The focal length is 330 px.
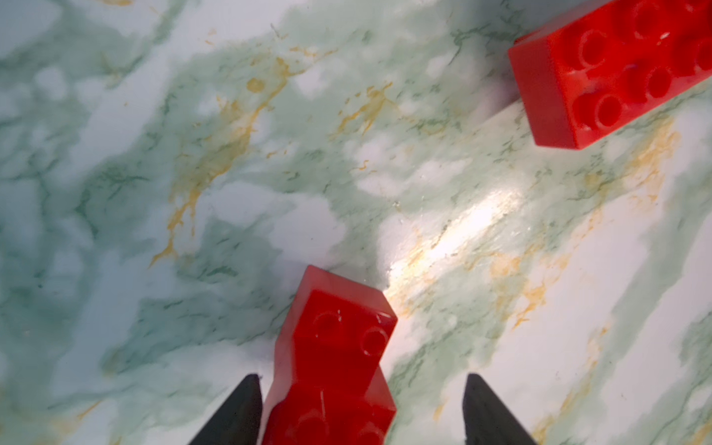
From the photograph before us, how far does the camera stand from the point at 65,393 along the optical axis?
0.11 metres

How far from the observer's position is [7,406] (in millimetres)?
110

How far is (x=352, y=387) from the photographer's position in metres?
0.09

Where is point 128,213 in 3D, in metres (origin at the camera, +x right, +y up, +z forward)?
(-0.072, 0.003, 0.105)

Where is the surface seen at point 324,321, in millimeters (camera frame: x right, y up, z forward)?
(-9, -28, 102)

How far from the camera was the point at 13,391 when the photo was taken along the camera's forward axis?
10.9cm

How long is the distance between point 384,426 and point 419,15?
0.12 meters

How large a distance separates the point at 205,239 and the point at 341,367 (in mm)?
59

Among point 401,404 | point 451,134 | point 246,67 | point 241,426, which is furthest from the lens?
point 401,404

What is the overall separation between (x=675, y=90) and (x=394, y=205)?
0.09 metres

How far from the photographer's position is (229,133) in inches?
4.20

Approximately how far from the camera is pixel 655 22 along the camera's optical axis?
0.09 metres

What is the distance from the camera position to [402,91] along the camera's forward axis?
0.381ft

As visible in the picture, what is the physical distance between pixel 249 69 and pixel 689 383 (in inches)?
10.35

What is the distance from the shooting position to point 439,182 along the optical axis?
127mm

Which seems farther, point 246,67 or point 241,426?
point 246,67

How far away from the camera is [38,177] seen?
0.10m

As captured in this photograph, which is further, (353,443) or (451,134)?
(451,134)

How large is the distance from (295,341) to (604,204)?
14.1 centimetres

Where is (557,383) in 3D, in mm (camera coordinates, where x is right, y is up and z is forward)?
(96, -71, 163)

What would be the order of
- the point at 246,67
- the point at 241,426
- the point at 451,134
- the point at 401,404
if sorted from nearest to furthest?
the point at 241,426 < the point at 246,67 < the point at 451,134 < the point at 401,404

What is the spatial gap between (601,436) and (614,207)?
4.50 inches
